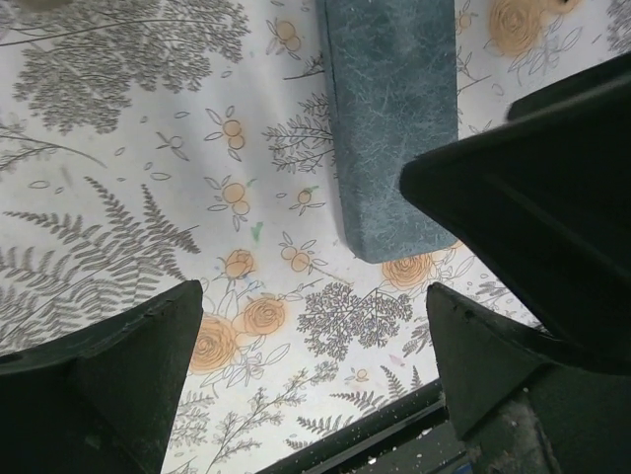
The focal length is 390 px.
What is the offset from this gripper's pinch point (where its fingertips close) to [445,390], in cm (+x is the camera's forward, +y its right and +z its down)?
(-2.2, 4.5, 3.1)

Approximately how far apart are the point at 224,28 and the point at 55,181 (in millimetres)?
120

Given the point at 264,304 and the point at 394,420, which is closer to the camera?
the point at 264,304

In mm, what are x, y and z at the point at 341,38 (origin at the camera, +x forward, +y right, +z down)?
(190, 12, -101)

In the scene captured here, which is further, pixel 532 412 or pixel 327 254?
pixel 327 254

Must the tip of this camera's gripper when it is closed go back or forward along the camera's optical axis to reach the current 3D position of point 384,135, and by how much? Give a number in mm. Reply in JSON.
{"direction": "forward", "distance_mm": 57}

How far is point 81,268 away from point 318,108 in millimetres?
164

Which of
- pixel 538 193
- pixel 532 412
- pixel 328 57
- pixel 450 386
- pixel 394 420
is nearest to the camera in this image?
pixel 532 412

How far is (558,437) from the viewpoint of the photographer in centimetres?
6.8

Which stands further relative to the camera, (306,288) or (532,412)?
(306,288)

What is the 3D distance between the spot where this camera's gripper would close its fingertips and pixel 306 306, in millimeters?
112

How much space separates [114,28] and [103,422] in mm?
190

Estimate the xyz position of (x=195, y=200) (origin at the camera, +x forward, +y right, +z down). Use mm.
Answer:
(222, -70, -23)

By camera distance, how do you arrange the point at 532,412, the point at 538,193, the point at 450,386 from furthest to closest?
the point at 450,386 > the point at 538,193 > the point at 532,412

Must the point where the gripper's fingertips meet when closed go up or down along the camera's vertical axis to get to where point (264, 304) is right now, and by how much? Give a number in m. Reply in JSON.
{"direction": "down", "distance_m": 0.022}

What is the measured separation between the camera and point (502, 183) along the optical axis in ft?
0.340

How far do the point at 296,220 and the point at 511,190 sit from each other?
0.154 m

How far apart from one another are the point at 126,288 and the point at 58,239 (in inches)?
1.74

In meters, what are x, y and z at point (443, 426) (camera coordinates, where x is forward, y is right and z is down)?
(0.322, 0.106, 0.156)

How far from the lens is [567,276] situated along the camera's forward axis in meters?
0.100

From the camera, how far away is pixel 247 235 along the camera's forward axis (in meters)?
0.235

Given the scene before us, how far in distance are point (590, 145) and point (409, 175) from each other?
0.173ft

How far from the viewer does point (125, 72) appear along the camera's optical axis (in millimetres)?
196

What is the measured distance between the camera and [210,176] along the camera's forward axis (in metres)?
0.221

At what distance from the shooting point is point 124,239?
0.216 metres

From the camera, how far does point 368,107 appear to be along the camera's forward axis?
0.657 ft

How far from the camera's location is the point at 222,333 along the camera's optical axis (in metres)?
0.247
